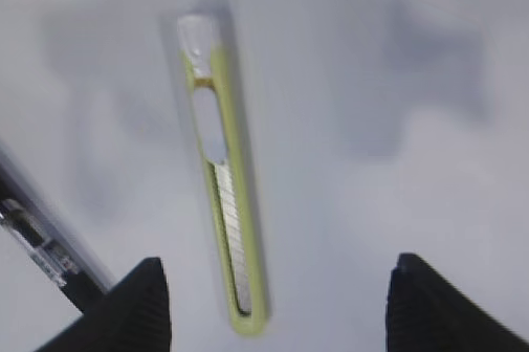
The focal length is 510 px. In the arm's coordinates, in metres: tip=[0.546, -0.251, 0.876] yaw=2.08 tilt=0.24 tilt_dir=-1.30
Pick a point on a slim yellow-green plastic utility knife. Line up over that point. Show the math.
Slim yellow-green plastic utility knife: pixel (206, 66)
Where the gripper would land: (319, 157)
Error right in the picture ≈ -0.040 m
Error up in the picture ≈ 0.033 m
Picture right, in the arm's axes = (cos(yaw), sin(yaw)) = (cos(2.08), sin(2.08)) = (-0.487, 0.873)
Picture up, in the arm's axes = (-sin(yaw), cos(yaw)) = (-0.873, -0.487)
Move = error right * picture right + error up * picture up = -0.040 * (-0.487, 0.873) + 0.033 * (-0.873, -0.487) = (-0.009, -0.051) m
Target = tip + move = (0.546, -0.251) + (-0.009, -0.051) = (0.537, -0.302) m
Distance to move = sqrt((-0.009)^2 + (-0.051)^2) = 0.052 m
Lined up before moving (within 0.02 m)? 0.052 >= 0.02, so no
